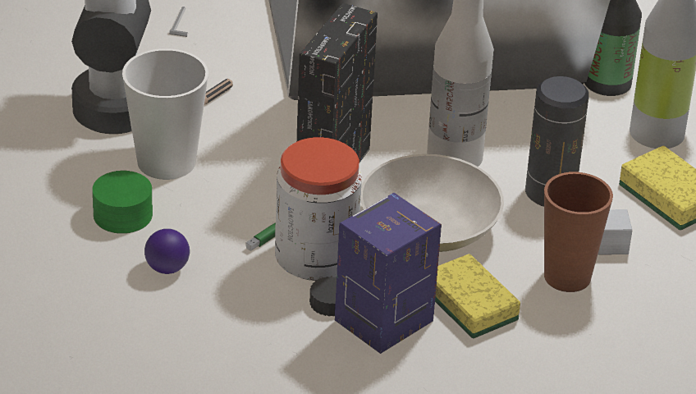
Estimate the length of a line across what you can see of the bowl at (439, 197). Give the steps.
Physical span ≈ 13.4 cm
Edges: (381, 165), (491, 227)
Span in pixels = √((491 − 381)² + (227 − 165)²) = 126 px
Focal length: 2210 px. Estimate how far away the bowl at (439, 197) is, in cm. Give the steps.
Distance = focal length × physical span / span in pixels = 2210 × 13.4 / 126 = 235.0 cm
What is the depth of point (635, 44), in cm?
240.9
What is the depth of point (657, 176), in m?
2.28
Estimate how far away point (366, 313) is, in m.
2.08
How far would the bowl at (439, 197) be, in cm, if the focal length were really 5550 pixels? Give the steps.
Distance = focal length × physical span / span in pixels = 5550 × 13.4 / 126 = 590.2 cm
